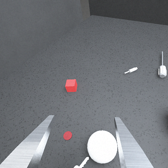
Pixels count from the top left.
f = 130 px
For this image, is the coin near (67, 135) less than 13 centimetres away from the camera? No.
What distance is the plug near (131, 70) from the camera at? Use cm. 40.5 centimetres.
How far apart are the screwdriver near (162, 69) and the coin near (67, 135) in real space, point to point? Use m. 0.315 metres.
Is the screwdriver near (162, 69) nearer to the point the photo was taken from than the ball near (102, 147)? No.
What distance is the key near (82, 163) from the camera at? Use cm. 26.2 centimetres.
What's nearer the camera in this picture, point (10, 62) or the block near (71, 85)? The block near (71, 85).
